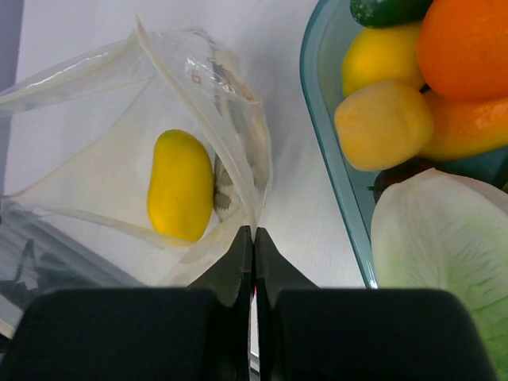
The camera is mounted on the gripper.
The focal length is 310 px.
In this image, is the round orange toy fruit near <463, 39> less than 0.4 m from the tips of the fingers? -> Yes
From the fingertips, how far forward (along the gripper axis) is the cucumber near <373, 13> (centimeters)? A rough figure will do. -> ~14 cm
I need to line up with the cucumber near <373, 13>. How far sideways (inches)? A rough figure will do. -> Right by 3 in
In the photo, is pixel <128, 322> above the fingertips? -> No
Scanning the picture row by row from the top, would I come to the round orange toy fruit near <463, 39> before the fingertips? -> Yes
